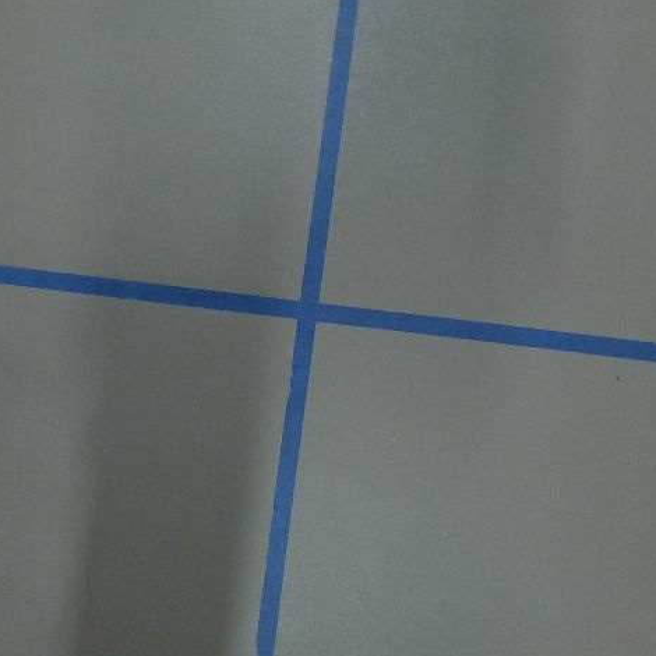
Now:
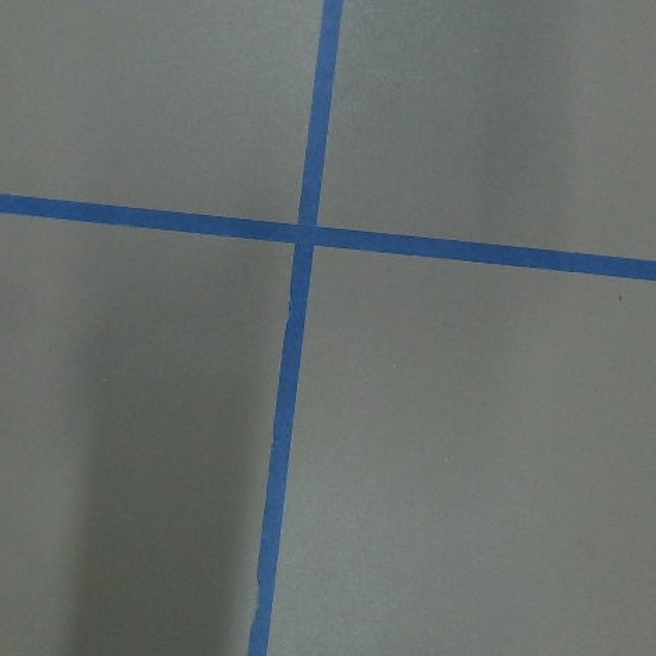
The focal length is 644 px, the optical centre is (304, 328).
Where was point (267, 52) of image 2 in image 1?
[272, 131]
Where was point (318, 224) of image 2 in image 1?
[321, 300]
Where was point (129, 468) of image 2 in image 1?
[130, 539]
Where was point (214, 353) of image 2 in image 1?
[216, 427]
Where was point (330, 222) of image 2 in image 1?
[332, 299]
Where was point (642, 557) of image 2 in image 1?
[637, 635]
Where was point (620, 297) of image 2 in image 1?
[617, 378]
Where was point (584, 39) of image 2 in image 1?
[583, 124]
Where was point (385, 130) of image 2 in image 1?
[388, 210]
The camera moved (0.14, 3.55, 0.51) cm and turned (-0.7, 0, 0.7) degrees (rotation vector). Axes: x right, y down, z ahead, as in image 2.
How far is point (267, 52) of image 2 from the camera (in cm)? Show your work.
In image 1: (272, 131)
Lens distortion: small
Corrected for the turn = (272, 131) rotated by (0.7, 0, -0.7) degrees = (269, 123)
Disparity in y = 123 - 52 = 71 px
Pixels from centre = 123 - 328 = -205 px
Depth = (focal length * move down - pixels from centre * move ahead) / disparity = (644 * 3.55 - (-205) * 0.51) / 71 = (2286.2 - (-104.55)) / 71 = 2390.75 / 71 = 33.7 cm
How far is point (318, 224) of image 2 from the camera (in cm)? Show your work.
In image 1: (321, 300)
Lens distortion: small
Corrected for the turn = (321, 300) rotated by (0.7, 0, -0.7) degrees = (321, 292)
Disparity in y = 292 - 224 = 68 px
Pixels from centre = 292 - 328 = -36 px
Depth = (focal length * move down - pixels from centre * move ahead) / disparity = (644 * 3.55 - (-36) * 0.51) / 68 = (2286.2 - (-18.36)) / 68 = 2304.56 / 68 = 33.9 cm
